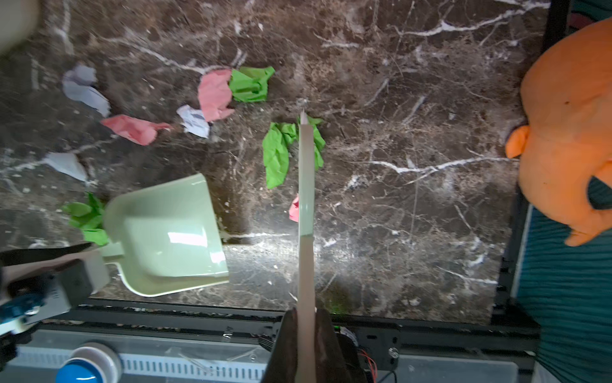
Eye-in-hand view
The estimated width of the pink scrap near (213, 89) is 41 mm.
